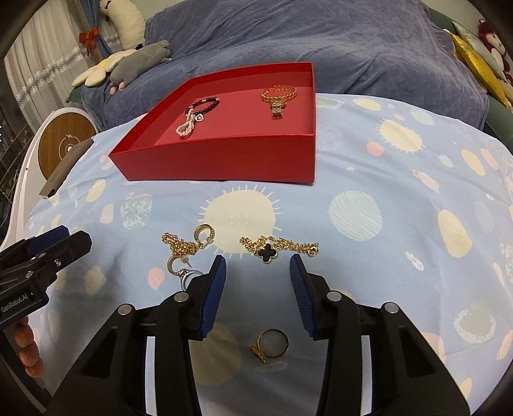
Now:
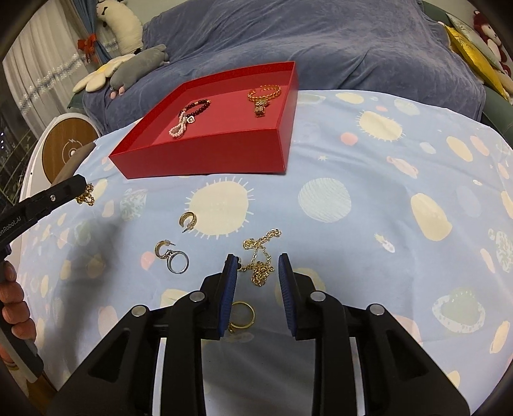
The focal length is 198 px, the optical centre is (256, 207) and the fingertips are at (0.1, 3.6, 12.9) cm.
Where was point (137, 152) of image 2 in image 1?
[139, 152]
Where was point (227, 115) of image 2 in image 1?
[240, 115]
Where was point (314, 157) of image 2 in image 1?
[341, 167]
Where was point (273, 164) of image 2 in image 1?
[300, 173]
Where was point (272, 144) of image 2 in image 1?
[299, 151]
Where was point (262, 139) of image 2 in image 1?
[287, 144]
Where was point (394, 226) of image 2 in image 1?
[423, 243]
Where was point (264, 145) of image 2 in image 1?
[289, 151]
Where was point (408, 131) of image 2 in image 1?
[427, 143]
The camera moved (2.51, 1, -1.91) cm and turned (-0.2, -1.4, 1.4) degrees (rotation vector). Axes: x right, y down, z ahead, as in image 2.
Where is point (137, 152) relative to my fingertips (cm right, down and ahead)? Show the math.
Same point in image 1: (139, 152)
Lens distortion: too large to triangulate
Depth ≈ 19.5 cm
Right of the camera ≈ -14.0 cm
Down from the camera ≈ -6.5 cm
Offset = (right, down, depth) - fingertips = (-14.0, -6.5, 19.5) - (0.1, 3.6, 12.9) = (-14.1, -10.1, 6.6) cm
Would closing now pinch that exact spot? no
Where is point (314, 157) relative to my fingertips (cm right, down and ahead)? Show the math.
Same point in image 1: (341, 167)
Lens distortion: too large to triangulate
Depth ≈ 19.0 cm
Right of the camera ≈ 5.8 cm
Down from the camera ≈ -5.1 cm
Offset = (right, down, depth) - fingertips = (5.8, -5.1, 19.0) - (0.1, 3.6, 12.9) = (5.7, -8.7, 6.1) cm
Would closing now pinch that exact spot? no
